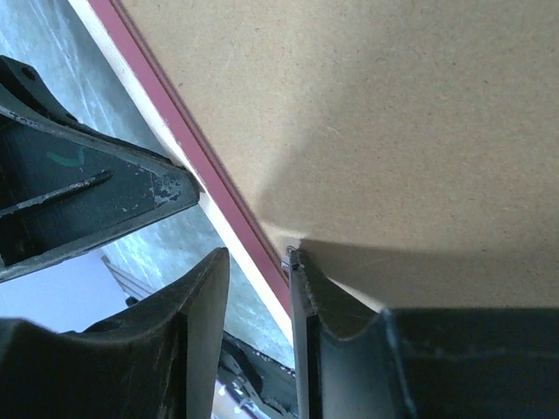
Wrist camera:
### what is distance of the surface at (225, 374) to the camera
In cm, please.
About 39.3 centimetres from the camera.

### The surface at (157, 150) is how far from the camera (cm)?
Roughly 21.5 centimetres from the viewpoint.

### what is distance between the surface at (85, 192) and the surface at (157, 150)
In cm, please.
Just about 6.5 centimetres.

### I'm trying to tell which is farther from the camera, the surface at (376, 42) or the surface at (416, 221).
The surface at (416, 221), by depth.

